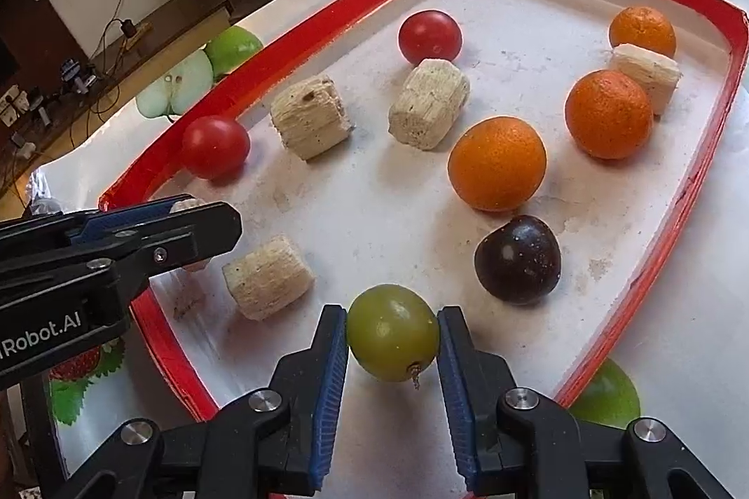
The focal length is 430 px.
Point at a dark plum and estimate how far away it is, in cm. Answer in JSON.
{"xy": [518, 259], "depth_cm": 12.5}
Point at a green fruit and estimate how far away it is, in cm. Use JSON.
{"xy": [393, 331], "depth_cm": 10.6}
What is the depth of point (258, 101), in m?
0.22
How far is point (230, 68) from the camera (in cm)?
25.6
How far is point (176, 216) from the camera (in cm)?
13.5
